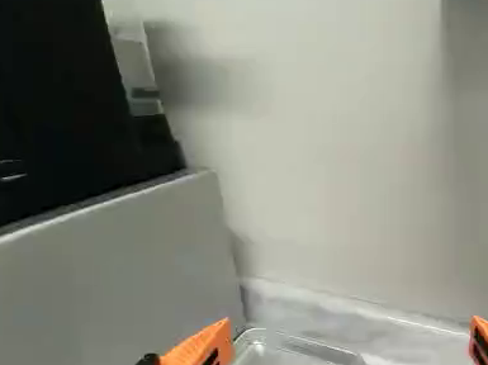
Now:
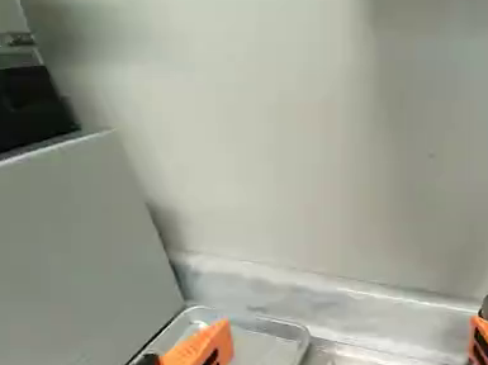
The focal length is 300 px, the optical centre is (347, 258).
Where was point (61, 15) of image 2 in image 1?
[172, 71]
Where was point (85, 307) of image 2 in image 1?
[173, 323]
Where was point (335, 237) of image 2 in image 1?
[394, 270]
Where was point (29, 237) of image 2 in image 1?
[143, 259]
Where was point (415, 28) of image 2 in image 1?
out of view
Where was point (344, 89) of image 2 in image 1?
[417, 140]
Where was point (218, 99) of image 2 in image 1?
[301, 145]
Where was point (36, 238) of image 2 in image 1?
[148, 261]
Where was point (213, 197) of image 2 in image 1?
[283, 228]
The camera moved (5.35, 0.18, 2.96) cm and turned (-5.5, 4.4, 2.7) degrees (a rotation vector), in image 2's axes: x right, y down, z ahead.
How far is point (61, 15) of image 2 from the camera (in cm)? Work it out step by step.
Match in image 1: (172, 71)
Lens distortion: too large to triangulate
Estimated depth ≈ 34.8 cm
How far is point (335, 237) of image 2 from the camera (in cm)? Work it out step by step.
Match in image 1: (394, 270)
Lens distortion: small
With the camera's turn undone = (394, 270) rotated by (5.5, -4.4, -2.7) degrees = (370, 240)
Shift in x = 370 - 335 = 35 px
Pixels from centre = 370 - 347 = 23 px
Depth = (focal length * move right - pixels from centre * move ahead) / shift = (300 * 5.35 - 23 * 2.96) / 35 = (1605 - 68.08) / 35 = 1536.92 / 35 = 43.9 cm
